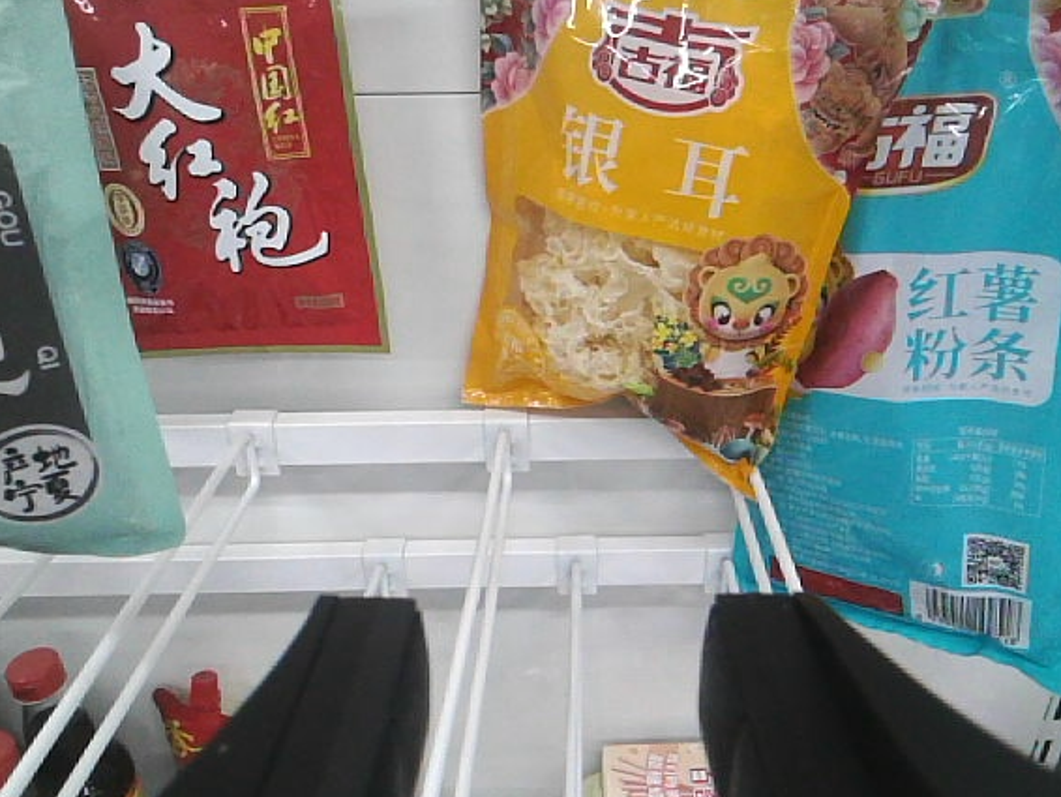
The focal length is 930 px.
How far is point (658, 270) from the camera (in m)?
0.440
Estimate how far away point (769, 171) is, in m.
0.398
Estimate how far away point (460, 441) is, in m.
0.544
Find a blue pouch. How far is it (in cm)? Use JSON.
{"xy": [940, 466], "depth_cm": 45.1}
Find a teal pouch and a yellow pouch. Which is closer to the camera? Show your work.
Teal pouch: at (64, 456), depth ≈ 25.6 cm
Yellow pouch: at (668, 212), depth ≈ 42.0 cm
Depths: 25.6 < 42.0
Closer to the camera: teal pouch
